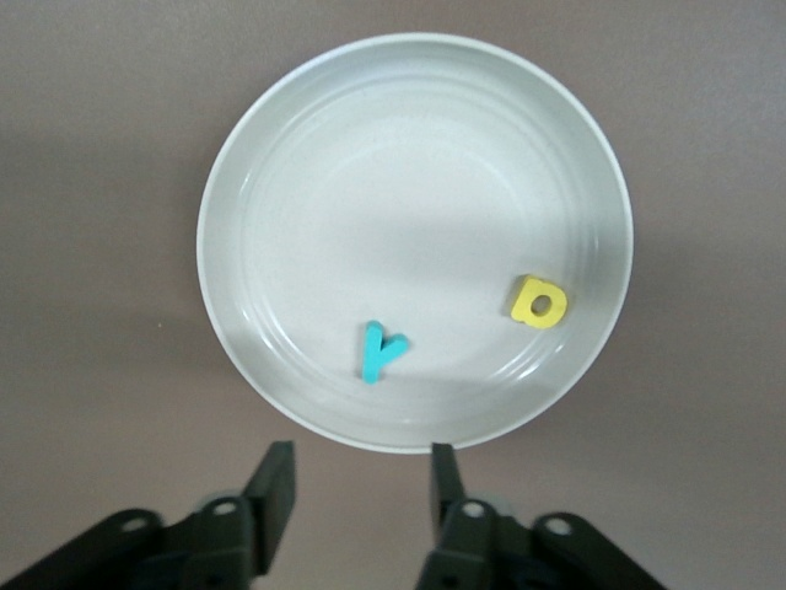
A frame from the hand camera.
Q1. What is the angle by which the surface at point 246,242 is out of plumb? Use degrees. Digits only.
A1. 61

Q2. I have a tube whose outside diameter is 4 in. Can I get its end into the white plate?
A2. Yes.

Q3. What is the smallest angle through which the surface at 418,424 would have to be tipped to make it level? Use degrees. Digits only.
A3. 27

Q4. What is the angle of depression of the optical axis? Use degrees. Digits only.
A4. 70

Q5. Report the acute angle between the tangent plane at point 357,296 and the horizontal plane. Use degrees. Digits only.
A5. 1

